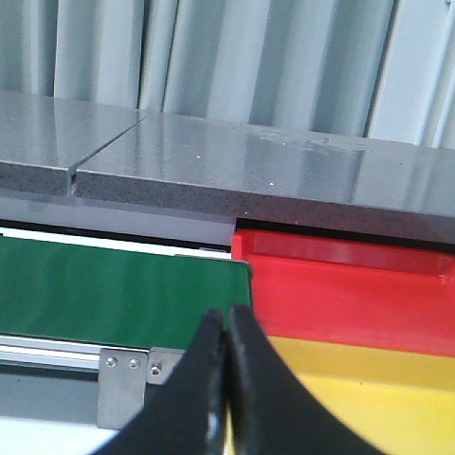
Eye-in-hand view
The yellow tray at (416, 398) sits 35.8 centimeters from the gripper's fingertips.
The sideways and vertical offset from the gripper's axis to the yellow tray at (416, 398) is 16.3 centimeters right and 22.1 centimeters down.
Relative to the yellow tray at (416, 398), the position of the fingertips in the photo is higher.
